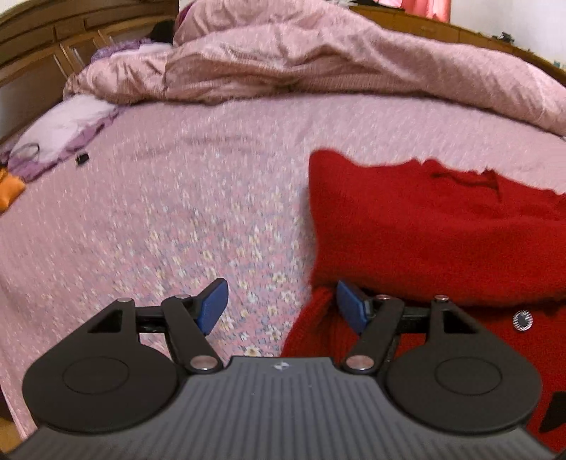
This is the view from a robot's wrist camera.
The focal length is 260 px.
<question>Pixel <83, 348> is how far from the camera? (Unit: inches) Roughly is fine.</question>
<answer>2 inches.</answer>
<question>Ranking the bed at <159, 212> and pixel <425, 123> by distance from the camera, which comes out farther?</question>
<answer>Pixel <425, 123>.</answer>
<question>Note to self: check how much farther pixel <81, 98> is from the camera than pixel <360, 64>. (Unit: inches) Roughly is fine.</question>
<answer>5 inches.</answer>
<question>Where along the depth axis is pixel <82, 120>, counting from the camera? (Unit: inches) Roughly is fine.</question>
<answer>21 inches.</answer>
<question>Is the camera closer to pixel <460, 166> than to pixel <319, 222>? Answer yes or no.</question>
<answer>No.</answer>
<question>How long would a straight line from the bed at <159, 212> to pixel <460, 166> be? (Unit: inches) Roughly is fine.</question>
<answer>17 inches.</answer>
